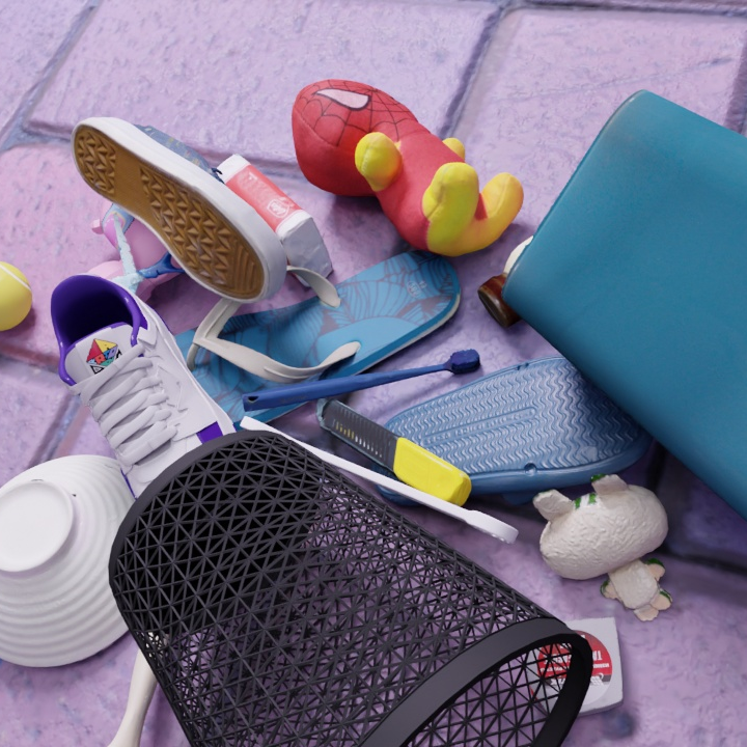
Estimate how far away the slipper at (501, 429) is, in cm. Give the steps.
Edge pixels: (385, 424), (651, 441)
True span parallel to the image plane: about 19.3 cm
Apparent span = sqrt((651 - 385)^2 + (441 - 424)^2) = 267 px
Focal length: about 950 px
Depth = focal length * true span / apparent span = 950 * 19.3 / 267 = 68.7 cm
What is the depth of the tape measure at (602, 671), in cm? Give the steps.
Edge pixels: (582, 619), (582, 715)
True span parallel to the image plane: about 6.3 cm
Apparent span = 715 - 619 = 96 px
Depth = focal length * true span / apparent span = 950 * 6.3 / 96 = 62.3 cm
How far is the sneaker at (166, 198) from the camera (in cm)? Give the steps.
Edge pixels: (85, 119), (276, 292)
True span parallel to the image plane: about 21.2 cm
Apparent span = sqrt((276 - 85)^2 + (292 - 119)^2) = 258 px
Depth = focal length * true span / apparent span = 950 * 21.2 / 258 = 78.1 cm
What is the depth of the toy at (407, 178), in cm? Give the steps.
Edge pixels: (294, 100), (504, 231)
True span parallel to the image plane: about 20.8 cm
Apparent span = sqrt((504 - 294)^2 + (231 - 100)^2) = 248 px
Depth = focal length * true span / apparent span = 950 * 20.8 / 248 = 79.7 cm
